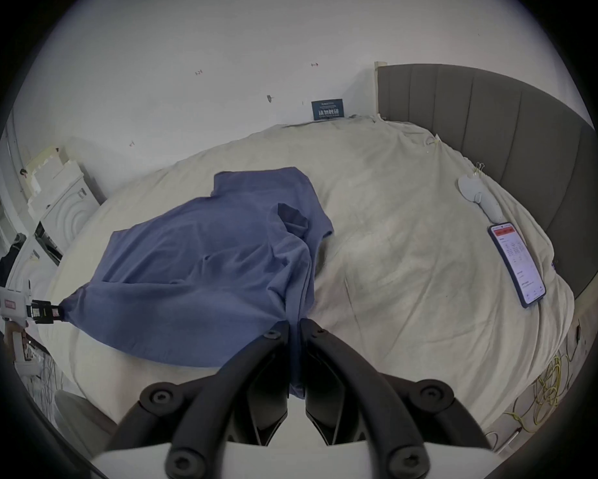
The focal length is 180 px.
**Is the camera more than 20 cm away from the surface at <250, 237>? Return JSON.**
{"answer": true}

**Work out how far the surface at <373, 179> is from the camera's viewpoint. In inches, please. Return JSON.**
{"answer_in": 13.7}

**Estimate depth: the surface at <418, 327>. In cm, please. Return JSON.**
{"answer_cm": 16.5}

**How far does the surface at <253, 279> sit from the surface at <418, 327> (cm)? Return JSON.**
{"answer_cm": 20.9}

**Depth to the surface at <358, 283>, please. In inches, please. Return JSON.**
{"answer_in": 8.6}

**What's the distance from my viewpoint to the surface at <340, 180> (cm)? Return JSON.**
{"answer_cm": 36.0}

